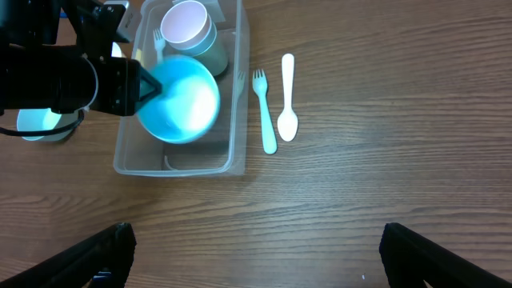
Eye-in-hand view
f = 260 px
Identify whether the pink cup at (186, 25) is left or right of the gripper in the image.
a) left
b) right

a

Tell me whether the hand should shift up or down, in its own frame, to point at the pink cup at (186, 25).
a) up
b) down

a

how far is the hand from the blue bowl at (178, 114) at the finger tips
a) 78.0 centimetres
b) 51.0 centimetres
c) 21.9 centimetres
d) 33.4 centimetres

d

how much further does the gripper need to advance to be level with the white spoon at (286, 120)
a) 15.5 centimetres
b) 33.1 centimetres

b

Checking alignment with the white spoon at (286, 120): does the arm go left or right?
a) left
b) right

b

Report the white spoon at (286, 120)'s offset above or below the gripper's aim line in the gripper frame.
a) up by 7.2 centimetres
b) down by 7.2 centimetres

b

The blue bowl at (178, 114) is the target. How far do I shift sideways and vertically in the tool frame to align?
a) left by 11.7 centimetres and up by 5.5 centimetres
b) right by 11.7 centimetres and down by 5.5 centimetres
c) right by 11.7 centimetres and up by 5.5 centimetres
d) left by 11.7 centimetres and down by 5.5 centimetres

d

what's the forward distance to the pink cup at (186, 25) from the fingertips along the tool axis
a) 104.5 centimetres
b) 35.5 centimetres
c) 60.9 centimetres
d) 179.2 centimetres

b

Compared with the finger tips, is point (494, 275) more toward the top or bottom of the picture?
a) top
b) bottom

b

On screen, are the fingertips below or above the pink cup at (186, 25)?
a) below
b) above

a

